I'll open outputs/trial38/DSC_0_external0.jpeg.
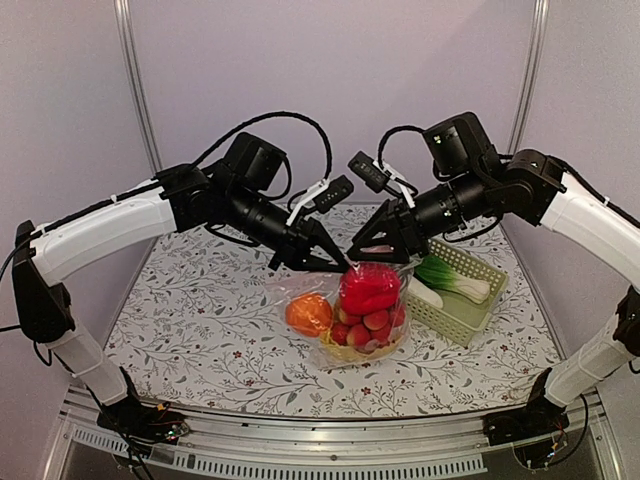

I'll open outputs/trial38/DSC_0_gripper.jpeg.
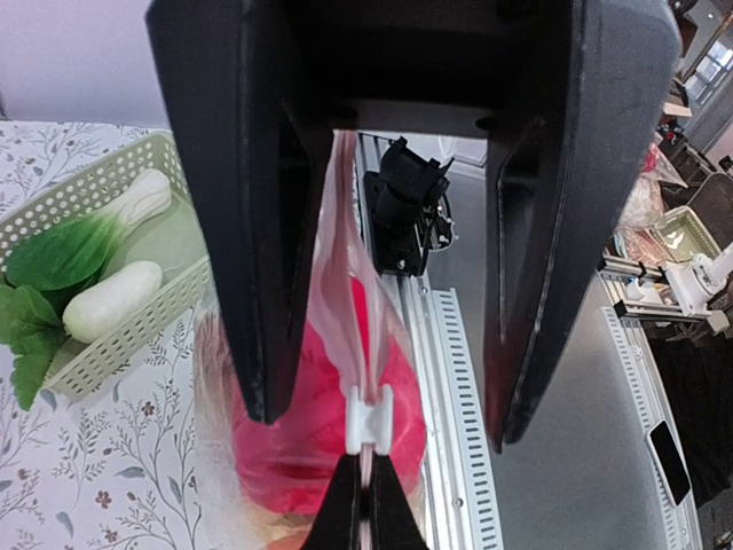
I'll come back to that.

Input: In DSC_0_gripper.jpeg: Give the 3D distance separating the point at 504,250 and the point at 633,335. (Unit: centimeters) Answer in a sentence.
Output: That's roughly 74.3 centimeters.
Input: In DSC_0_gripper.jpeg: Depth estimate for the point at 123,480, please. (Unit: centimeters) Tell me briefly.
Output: Close to 28.2 centimeters.
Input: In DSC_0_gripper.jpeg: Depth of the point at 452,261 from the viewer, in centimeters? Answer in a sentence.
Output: Its depth is about 57.5 centimeters.
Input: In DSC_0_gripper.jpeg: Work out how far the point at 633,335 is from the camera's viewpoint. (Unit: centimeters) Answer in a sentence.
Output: I'd estimate 62.4 centimeters.
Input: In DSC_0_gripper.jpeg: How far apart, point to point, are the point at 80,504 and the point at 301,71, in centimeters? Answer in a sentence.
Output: I get 40.3 centimeters.
